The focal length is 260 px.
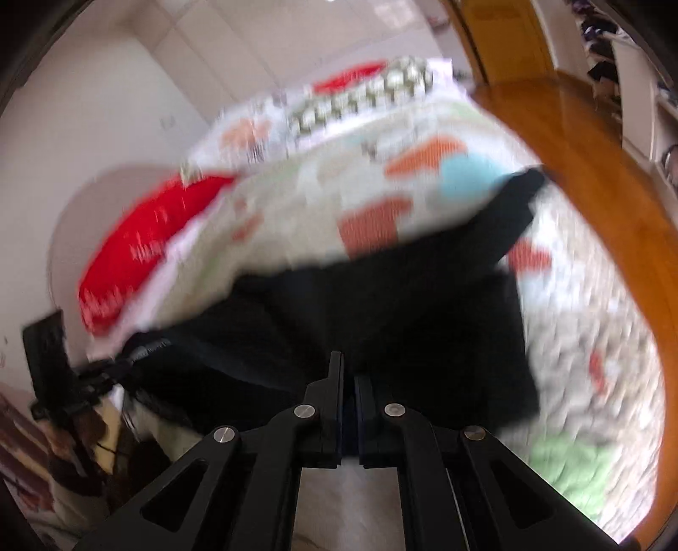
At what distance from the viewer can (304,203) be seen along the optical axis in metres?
0.41

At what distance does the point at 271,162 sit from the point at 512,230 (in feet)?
2.34

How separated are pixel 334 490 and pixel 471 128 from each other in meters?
0.48

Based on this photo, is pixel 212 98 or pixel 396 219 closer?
pixel 396 219

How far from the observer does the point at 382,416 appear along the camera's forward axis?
0.252ft

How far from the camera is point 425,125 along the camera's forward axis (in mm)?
369

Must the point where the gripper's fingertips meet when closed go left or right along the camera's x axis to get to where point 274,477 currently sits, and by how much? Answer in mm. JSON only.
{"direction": "left", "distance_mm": 19}

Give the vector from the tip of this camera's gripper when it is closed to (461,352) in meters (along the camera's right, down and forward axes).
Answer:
(0.074, 0.002, 0.025)

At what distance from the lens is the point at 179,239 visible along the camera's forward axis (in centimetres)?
77.4

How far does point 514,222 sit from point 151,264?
1.04m

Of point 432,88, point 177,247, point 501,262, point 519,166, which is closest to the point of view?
point 501,262

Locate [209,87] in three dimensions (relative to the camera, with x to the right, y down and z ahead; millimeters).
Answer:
(-1266, -1917, 1624)

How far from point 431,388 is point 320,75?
2.29 m

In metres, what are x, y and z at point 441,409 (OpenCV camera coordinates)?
(0.057, 0.069, 0.137)

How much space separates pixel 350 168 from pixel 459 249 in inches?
11.06

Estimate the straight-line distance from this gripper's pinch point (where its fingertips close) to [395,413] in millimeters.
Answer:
54

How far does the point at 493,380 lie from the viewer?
13.6 centimetres

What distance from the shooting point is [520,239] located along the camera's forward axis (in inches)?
7.37

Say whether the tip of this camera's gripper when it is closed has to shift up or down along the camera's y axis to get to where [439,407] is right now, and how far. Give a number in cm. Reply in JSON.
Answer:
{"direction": "down", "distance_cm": 3.2}

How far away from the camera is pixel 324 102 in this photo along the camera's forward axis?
58.7cm

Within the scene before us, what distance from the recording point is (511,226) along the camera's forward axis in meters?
0.19

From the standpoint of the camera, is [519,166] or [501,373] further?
[519,166]

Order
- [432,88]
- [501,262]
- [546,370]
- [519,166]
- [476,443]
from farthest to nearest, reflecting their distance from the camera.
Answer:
1. [432,88]
2. [519,166]
3. [501,262]
4. [546,370]
5. [476,443]

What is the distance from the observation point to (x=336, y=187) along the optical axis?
1.236ft

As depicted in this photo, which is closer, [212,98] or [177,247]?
[177,247]

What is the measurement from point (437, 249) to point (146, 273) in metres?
1.00

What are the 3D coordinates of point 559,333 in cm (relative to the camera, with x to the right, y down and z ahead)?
(14.7, 2.8, 13.3)
